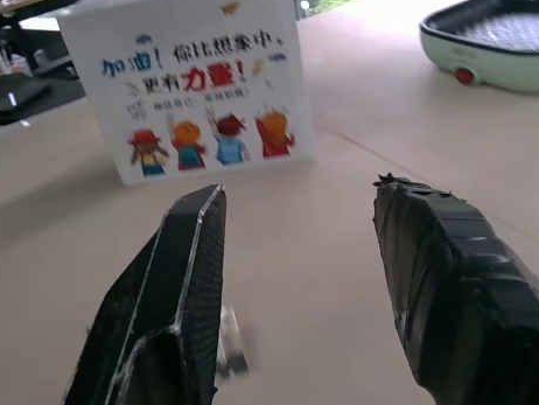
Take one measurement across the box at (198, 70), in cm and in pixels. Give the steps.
True size ≈ 15.9 cm
Edges: (87, 92), (299, 52)
Apparent size = sqrt((299 - 87)^2 + (92 - 52)^2) = 216 px
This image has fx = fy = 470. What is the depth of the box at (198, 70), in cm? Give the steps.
Depth = focal length * true size / apparent size = 470 * 15.9 / 216 = 34.6 cm
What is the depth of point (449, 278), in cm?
6.4
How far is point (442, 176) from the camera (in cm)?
31.9
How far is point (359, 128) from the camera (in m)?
0.389
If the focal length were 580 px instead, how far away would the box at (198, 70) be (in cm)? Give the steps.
Depth = focal length * true size / apparent size = 580 * 15.9 / 216 = 42.7 cm
